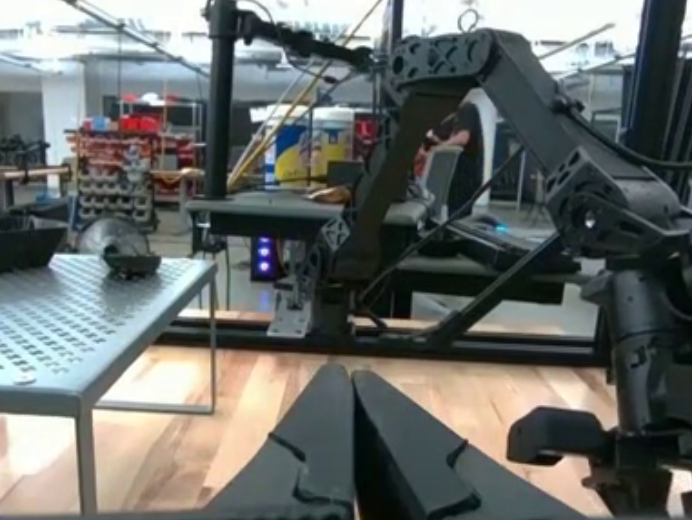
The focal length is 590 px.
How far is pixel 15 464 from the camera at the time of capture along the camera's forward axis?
454 mm

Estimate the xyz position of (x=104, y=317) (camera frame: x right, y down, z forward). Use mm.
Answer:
(-151, 36, 356)

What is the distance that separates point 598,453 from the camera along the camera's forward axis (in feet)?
1.17

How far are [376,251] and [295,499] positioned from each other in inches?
26.21

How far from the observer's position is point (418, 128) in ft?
1.98

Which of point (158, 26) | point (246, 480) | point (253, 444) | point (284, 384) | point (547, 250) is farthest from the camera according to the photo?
point (158, 26)

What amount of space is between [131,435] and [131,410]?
0.05 meters

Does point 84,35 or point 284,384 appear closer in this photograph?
point 284,384

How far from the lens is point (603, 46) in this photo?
408.8cm

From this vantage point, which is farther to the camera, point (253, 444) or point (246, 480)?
point (253, 444)

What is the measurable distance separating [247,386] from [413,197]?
76.5 centimetres

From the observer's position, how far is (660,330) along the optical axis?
374mm

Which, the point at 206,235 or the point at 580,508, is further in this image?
the point at 206,235

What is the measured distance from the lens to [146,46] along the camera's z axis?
406.4cm

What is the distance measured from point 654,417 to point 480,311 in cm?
44.2

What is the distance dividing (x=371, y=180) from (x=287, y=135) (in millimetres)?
894

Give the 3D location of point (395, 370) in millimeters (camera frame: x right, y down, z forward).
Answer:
(58, 133, 712)

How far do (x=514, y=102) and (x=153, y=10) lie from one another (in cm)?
416.0

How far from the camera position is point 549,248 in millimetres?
775

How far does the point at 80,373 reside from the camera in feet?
0.87

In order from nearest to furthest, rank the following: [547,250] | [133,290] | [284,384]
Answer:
[133,290] → [284,384] → [547,250]

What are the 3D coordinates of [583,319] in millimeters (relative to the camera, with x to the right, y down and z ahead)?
(370, 94, 943)

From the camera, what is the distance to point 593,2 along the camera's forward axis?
399.4cm
